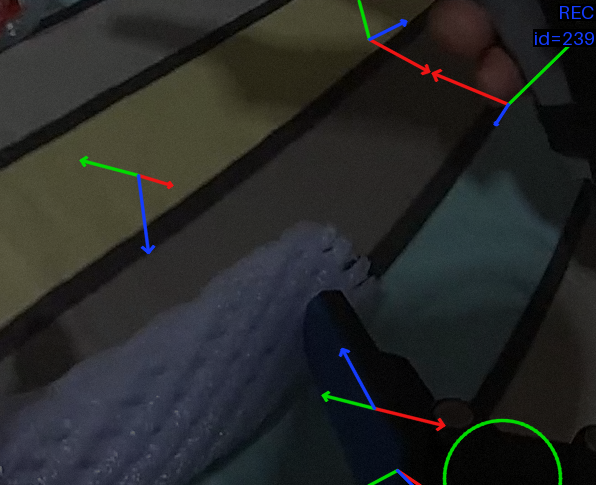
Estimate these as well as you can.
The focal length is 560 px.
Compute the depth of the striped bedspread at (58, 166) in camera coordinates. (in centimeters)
15.7 cm.
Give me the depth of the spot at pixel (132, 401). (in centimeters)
10.9 cm.
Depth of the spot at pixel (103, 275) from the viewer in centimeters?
14.2 cm.
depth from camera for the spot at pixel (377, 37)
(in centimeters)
22.6 cm.
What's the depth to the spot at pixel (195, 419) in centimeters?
11.5 cm.
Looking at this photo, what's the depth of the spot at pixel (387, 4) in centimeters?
24.3 cm.
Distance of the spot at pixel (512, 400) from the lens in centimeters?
15.1 cm.
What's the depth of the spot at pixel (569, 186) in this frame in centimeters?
20.3 cm.
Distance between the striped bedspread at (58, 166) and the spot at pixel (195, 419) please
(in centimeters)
9.1 cm.
